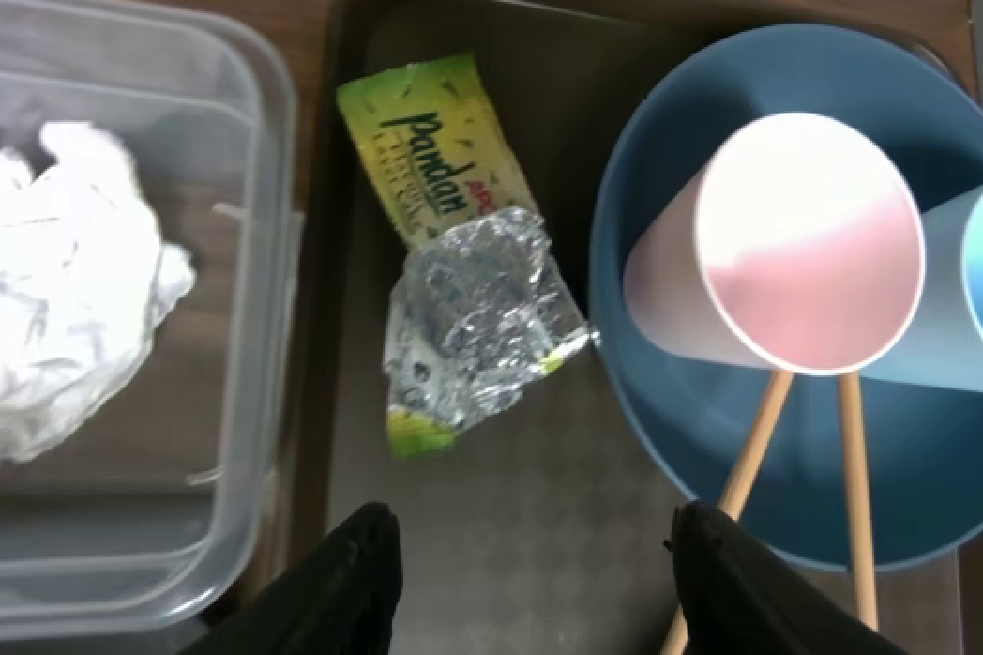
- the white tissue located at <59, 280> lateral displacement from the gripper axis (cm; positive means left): 14.8
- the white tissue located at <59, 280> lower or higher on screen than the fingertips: higher
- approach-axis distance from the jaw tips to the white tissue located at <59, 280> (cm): 10.4
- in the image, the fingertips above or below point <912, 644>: above
